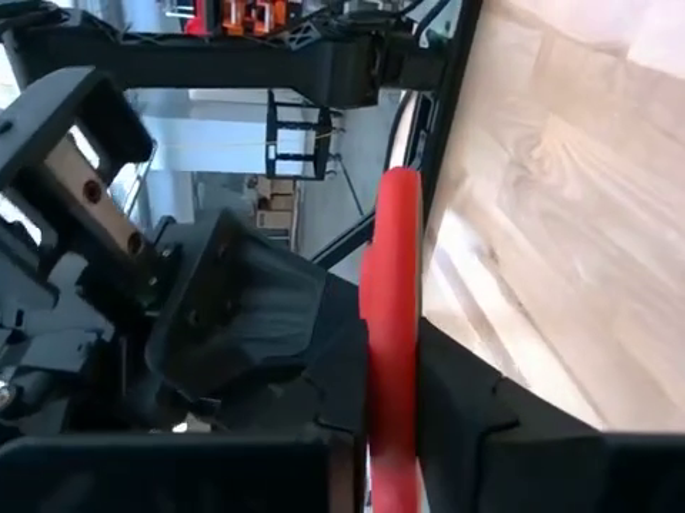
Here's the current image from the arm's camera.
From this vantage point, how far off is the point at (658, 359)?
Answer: The distance between the lens and the point at (658, 359) is 26.1 centimetres.
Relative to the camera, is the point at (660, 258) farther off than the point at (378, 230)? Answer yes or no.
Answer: Yes
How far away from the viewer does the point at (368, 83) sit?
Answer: From the lens, the point at (368, 83) is about 45.8 centimetres away.
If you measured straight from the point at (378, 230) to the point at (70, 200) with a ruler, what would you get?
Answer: A string stretched from the point at (378, 230) to the point at (70, 200) would measure 8.1 centimetres.
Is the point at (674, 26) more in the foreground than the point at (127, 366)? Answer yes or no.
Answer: No
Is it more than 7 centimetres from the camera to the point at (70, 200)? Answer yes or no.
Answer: Yes
